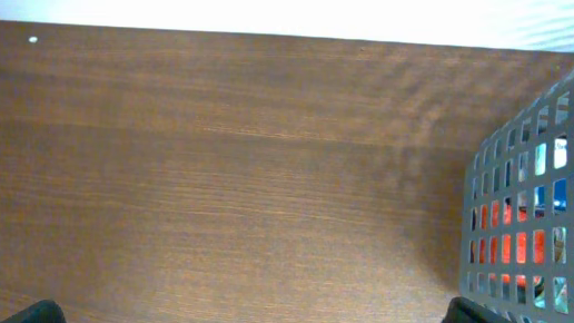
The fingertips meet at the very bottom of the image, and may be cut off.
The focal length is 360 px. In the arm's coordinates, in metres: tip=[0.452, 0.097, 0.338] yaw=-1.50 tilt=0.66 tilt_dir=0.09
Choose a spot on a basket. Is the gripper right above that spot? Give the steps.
Basket: pixel (541, 228)
Where the gripper would land: (270, 280)
Offset right in the picture ≈ 0.211 m
Offset up in the picture ≈ 0.044 m
Picture right, in the arm's axes = (cos(yaw), sin(yaw)) = (cos(-1.50), sin(-1.50)) = (0.071, -0.997)
Picture up, in the arm's axes = (-sin(yaw), cos(yaw)) = (0.997, 0.071)
Move = offset right × picture right + offset up × picture up = 0.211 × (0.071, -0.997) + 0.044 × (0.997, 0.071) = (0.059, -0.207) m
New position = tip + move = (0.452, 0.097) + (0.059, -0.207) = (0.511, -0.110) m
Distance to move = √(0.059² + (-0.207)²) = 0.215 m
Lined up (within 0.02 m)? 0.215 ≥ 0.02, so no
